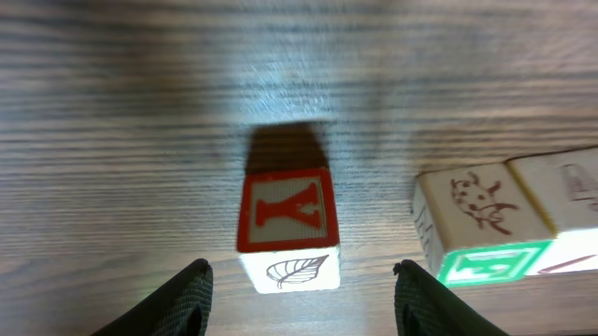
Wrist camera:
(1) Does the pale picture block seen at 484,233 lie to the right of the gripper in the frame?
A) Yes B) No
Solution: A
(2) in the image, relative to the cream hammer-picture cube seen at 287,238, is the pale picture block seen at 484,233 left or right?
A) right B) left
Solution: A
(3) Should the gripper move down or up in the image if it needs to close in on the cream hammer-picture cube seen at 287,238?
A) up B) down
Solution: A
